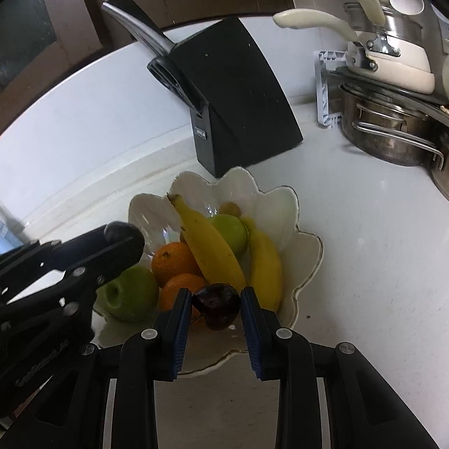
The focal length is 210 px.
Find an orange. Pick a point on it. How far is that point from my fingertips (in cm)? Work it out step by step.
Where the fingertips would meet: at (217, 295), depth ~ 12.9 cm
Orange: at (171, 290), depth ~ 15.3 cm
Forward = object depth - fingertip depth = 15.3 - 12.9 = 2.4 cm
Right of the fingertips ~ -3.4 cm
Down from the fingertips ~ 0.3 cm
Straight-line distance = sqrt(forward**2 + right**2 + down**2) = sqrt(2.4**2 + (-3.4)**2 + 0.3**2) = 4.2 cm
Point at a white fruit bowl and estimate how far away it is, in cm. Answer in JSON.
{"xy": [274, 209], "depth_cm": 17.8}
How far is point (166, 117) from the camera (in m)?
0.319
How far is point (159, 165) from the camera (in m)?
0.365
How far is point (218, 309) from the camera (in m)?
0.111
